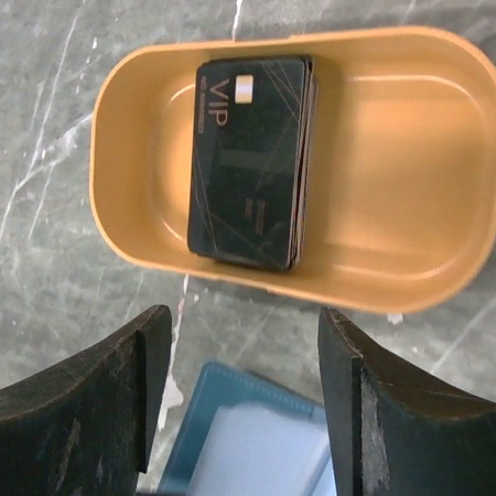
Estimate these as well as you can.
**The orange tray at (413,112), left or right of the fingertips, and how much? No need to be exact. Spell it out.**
Right seventy millimetres.

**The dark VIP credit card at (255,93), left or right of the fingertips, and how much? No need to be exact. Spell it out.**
Right two millimetres.

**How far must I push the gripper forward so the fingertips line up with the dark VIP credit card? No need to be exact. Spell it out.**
One hundred four millimetres.

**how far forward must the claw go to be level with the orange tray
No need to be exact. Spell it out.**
Ninety-six millimetres.

